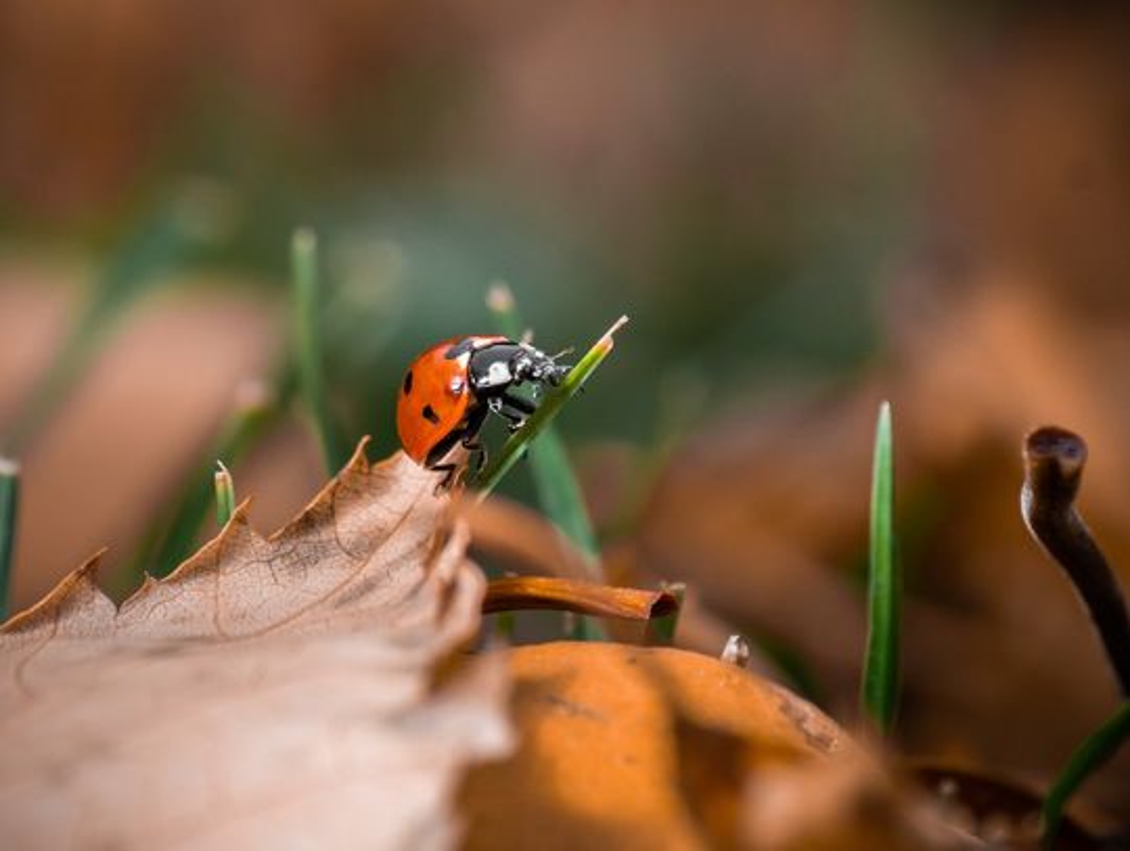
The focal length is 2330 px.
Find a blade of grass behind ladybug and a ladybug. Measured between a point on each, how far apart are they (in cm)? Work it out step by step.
Blade of grass behind ladybug: pixel (551, 469), depth ~ 10.4 cm
Ladybug: pixel (467, 396), depth ~ 10.0 cm
Difference across the image ~ 0.5 cm
Depth difference = 10.4 - 10.0 = 0.4 cm
Total distance = sqrt(difference across the image**2 + depth difference**2) = sqrt(0.5**2 + 0.4**2) = 0.6 cm
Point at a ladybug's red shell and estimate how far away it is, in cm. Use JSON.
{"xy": [436, 394], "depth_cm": 10.1}
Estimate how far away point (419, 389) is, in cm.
10.2
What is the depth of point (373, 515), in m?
0.080
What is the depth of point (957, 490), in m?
0.137
